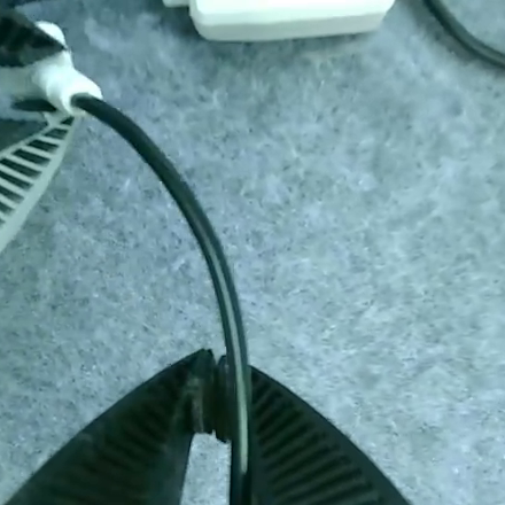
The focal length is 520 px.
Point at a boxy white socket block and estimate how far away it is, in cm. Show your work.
Location: (226, 20)
Edge pixels: (192, 19), (382, 19)
Size in pixels = 382 − 192 = 190 px
Physical size ≈ 4.9 cm
Distance = focal length × physical size / size in pixels = 520 × 4.9 / 190 = 13.4 cm
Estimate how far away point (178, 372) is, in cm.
11.5
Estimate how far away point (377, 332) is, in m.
0.18
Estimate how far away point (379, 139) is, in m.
0.16
